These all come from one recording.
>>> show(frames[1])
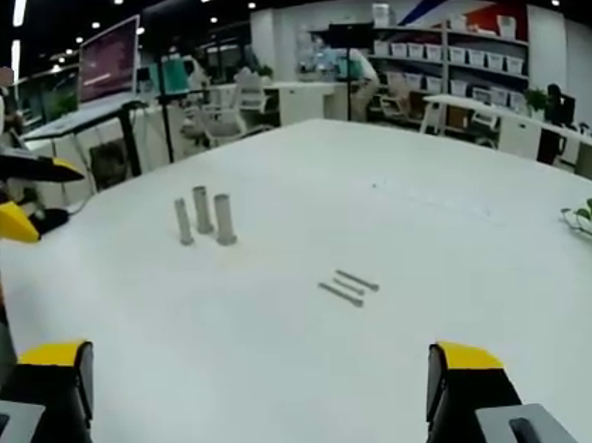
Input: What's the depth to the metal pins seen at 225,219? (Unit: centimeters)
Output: about 36.6 centimetres
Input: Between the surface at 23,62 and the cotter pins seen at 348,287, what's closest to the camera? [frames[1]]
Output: the cotter pins seen at 348,287
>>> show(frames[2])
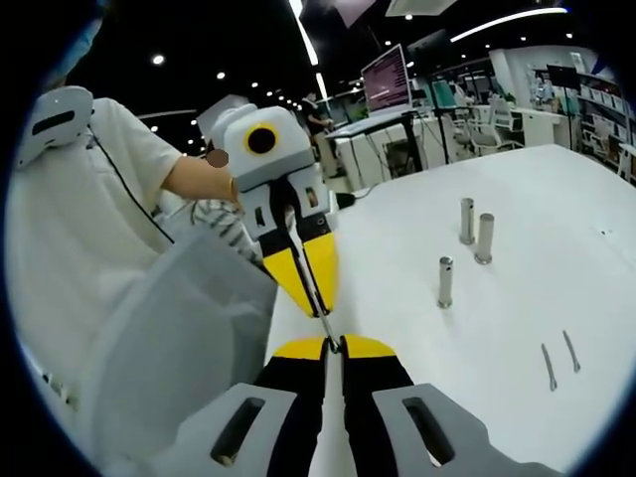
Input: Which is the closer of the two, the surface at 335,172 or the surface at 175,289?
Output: the surface at 175,289
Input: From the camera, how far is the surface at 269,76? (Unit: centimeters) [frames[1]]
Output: about 414.2 centimetres
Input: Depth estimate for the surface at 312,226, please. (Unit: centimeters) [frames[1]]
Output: about 42.2 centimetres
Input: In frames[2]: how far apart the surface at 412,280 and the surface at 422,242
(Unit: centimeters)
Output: about 8.0 centimetres
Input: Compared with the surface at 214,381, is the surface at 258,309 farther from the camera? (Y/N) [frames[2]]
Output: Y
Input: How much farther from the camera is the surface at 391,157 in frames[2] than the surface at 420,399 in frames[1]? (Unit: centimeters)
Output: 189.1 centimetres
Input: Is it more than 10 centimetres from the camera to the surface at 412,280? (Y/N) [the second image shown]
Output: Y
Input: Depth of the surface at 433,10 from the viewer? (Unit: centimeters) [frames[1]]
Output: about 395.7 centimetres
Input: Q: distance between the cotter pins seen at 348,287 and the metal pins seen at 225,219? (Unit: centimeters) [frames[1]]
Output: about 17.0 centimetres
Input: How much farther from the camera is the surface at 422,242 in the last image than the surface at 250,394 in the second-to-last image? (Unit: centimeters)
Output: 10.3 centimetres
